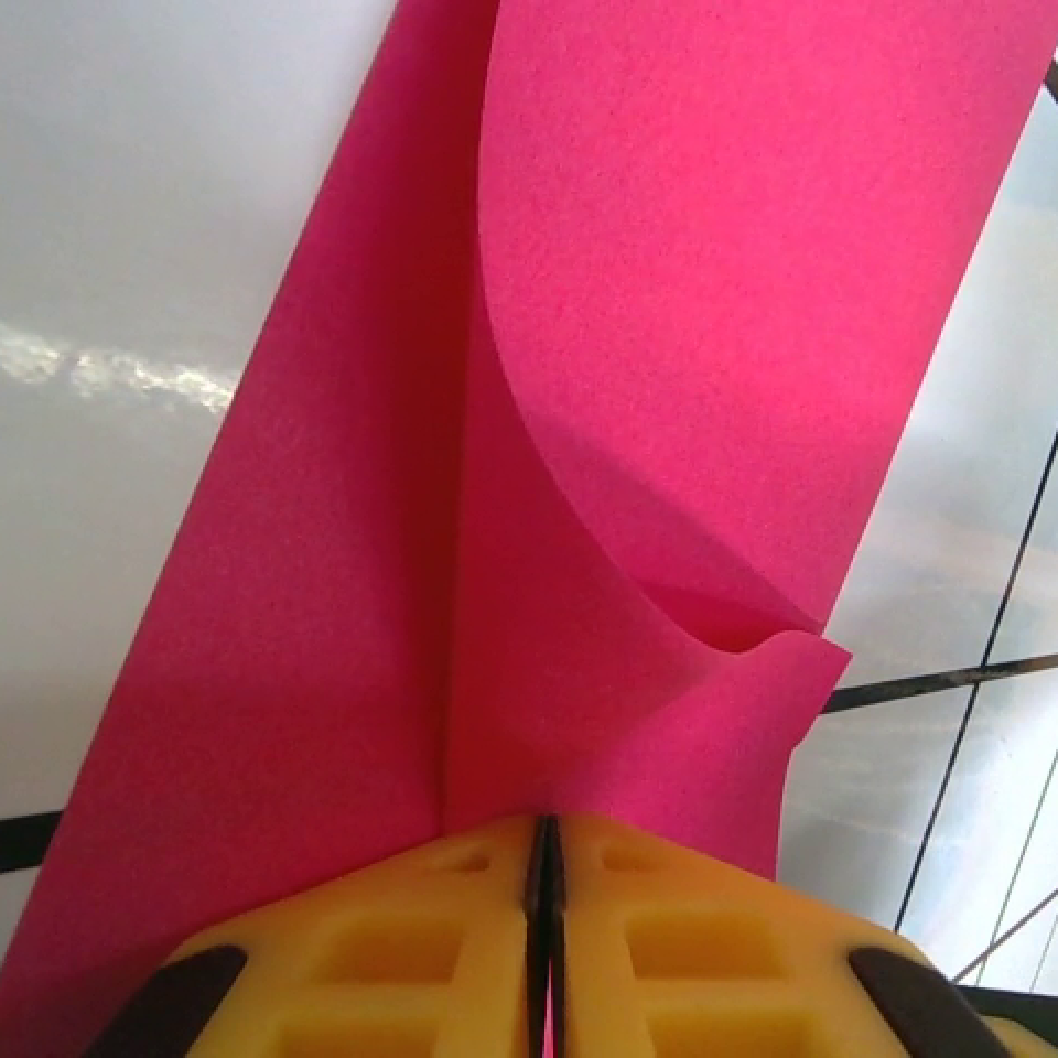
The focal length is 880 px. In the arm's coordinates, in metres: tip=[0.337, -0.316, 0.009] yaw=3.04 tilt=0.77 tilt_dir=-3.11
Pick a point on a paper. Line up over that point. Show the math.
Paper: pixel (538, 490)
Where the gripper would land: (535, 844)
Error right in the picture: about -0.001 m
Error up in the picture: about 0.041 m
Picture right, in the arm's axes = (cos(yaw), sin(yaw)) = (cos(3.04), sin(3.04)) = (-0.995, 0.101)
Picture up, in the arm's axes = (-sin(yaw), cos(yaw)) = (-0.101, -0.995)
Move = error right * picture right + error up * picture up = -0.001 * (-0.995, 0.101) + 0.041 * (-0.101, -0.995) = (-0.003, -0.041) m
New position = tip + move = (0.337, -0.316) + (-0.003, -0.041) = (0.334, -0.357) m
Distance to move = sqrt((-0.003)^2 + (-0.041)^2) = 0.041 m
Lined up before the move (within 0.02 m)? 0.041 >= 0.02, so no
